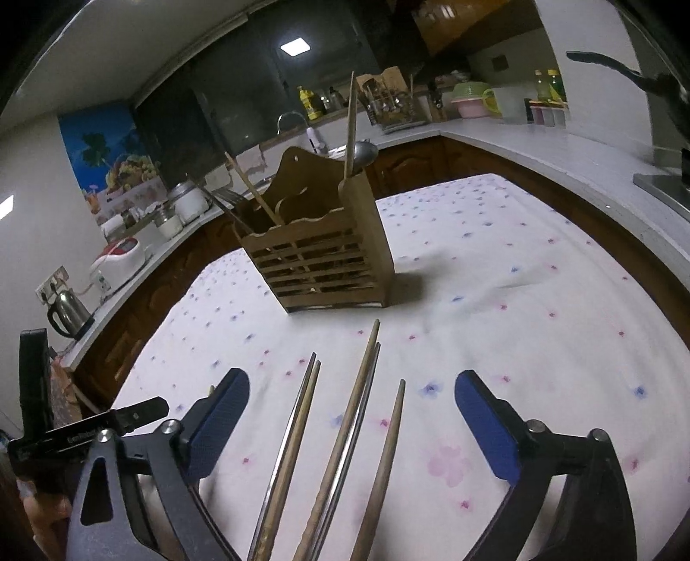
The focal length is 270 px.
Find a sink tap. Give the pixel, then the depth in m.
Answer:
[311, 134], 1.425 m

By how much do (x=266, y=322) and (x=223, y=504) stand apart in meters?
0.238

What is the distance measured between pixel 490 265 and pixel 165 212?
6.012 feet

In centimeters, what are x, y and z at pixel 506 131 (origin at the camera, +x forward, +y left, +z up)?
(63.0, -50.4, 53.5)

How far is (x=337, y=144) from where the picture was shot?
1.545 meters

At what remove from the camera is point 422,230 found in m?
0.387

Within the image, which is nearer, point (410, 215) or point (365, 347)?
point (365, 347)

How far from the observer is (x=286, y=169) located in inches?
10.91

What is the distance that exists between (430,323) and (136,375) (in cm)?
50.4

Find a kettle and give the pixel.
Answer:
[69,309]

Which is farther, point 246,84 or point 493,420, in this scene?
point 246,84

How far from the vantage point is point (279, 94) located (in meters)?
1.483

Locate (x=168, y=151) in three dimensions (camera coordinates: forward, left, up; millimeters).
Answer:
(1700, 1637, 1297)

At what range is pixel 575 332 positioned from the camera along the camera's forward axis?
16.1 cm

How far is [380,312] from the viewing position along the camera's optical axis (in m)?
0.280

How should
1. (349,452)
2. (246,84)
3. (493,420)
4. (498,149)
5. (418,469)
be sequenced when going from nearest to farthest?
(493,420), (418,469), (349,452), (498,149), (246,84)

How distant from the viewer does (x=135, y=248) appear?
0.977 metres

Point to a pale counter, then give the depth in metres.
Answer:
(539, 147), 0.413 metres

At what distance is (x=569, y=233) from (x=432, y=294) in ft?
0.685

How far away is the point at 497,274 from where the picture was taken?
0.252 meters
